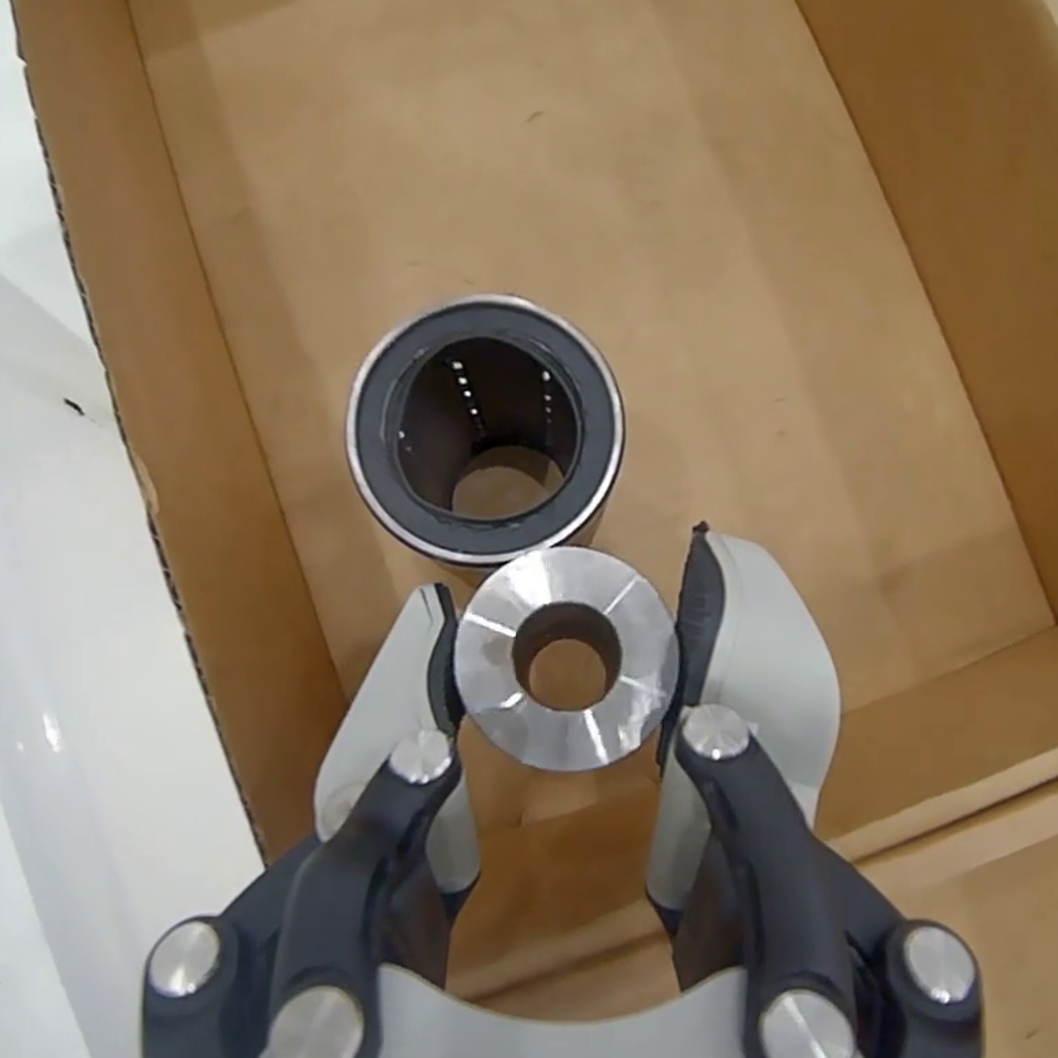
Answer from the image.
Which one's further back, the round silver metal bushing at [593, 601] or the black-rimmed cylindrical bearing? the black-rimmed cylindrical bearing
What's the actual width across the round silver metal bushing at [593, 601]? approx. 3.7 cm
